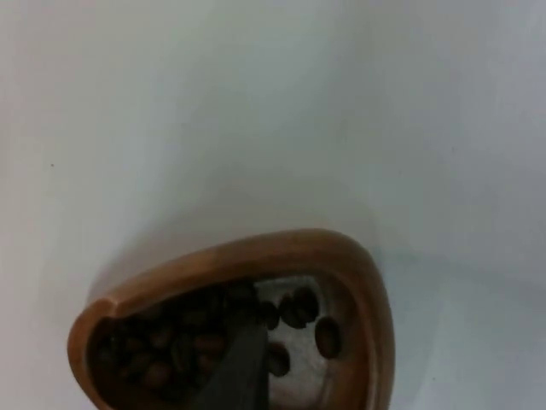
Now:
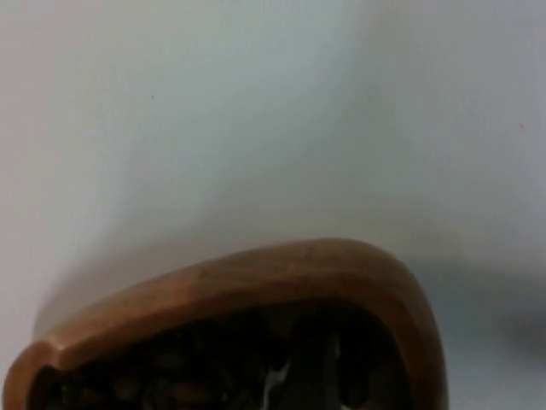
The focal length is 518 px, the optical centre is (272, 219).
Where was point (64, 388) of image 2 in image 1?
[113, 339]
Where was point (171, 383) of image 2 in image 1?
[190, 339]
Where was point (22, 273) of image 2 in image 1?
[84, 256]
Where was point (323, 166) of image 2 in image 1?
[304, 181]
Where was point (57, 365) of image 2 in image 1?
[113, 315]
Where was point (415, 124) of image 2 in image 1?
[368, 153]
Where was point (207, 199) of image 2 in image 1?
[220, 204]
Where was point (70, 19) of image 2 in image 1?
[127, 76]
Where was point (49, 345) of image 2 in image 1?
[108, 301]
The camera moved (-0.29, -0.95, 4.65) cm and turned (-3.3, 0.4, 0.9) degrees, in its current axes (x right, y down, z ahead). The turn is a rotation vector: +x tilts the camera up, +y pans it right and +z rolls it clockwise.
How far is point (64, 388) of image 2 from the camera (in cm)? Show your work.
Match in image 1: (113, 339)
Lens distortion: small
Corrected for the turn = (113, 339) rotated by (3.3, -0.4, -0.9) degrees = (113, 311)
Parallax in y = 311 - 388 = -77 px
Pixels from centre = 311 - 219 = 92 px
Depth = (focal length × move down - pixels from centre × move ahead) / parallax = (518 × (-0.95) - 92 × 4.65) / (-77) = (-492.1 - 427.8) / (-77) = -919.9 / (-77) = 11.9 cm
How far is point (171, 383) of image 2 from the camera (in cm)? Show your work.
Match in image 1: (190, 339)
Lens distortion: small
Corrected for the turn = (190, 339) rotated by (3.3, -0.4, -0.9) degrees = (189, 309)
Parallax in y = 309 - 383 = -74 px
Pixels from centre = 309 - 219 = 90 px
Depth = (focal length × move down - pixels from centre × move ahead) / parallax = (518 × (-0.95) - 90 × 4.65) / (-74) = (-492.1 - 418.5) / (-74) = -910.6 / (-74) = 12.3 cm
